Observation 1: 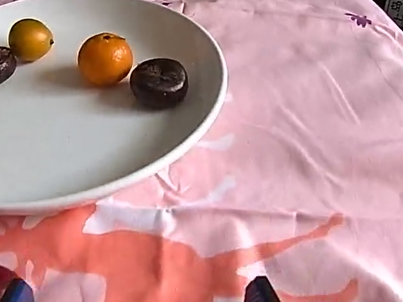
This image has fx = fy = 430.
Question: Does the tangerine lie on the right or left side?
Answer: left

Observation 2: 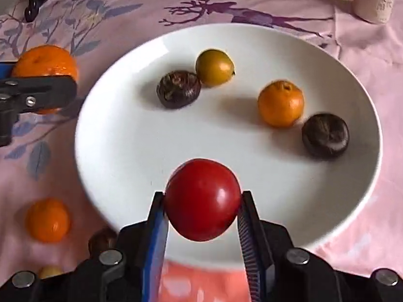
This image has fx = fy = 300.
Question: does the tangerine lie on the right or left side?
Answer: right

